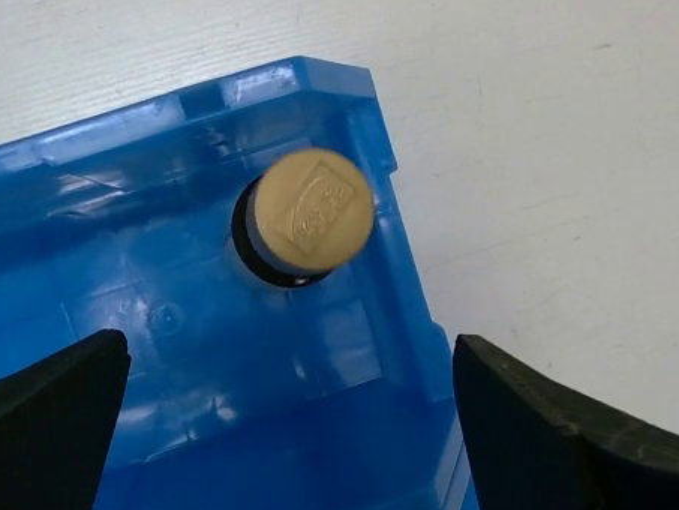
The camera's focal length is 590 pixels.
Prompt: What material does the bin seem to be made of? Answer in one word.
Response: Plastic

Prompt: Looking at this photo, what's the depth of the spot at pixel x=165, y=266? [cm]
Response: About 27.5cm from the camera.

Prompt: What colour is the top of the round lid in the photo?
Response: The top of the round lid is a tan gold colour.

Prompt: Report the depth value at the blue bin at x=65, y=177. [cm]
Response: Roughly 18.3cm from the viewpoint.

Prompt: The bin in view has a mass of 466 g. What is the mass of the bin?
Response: 466 g

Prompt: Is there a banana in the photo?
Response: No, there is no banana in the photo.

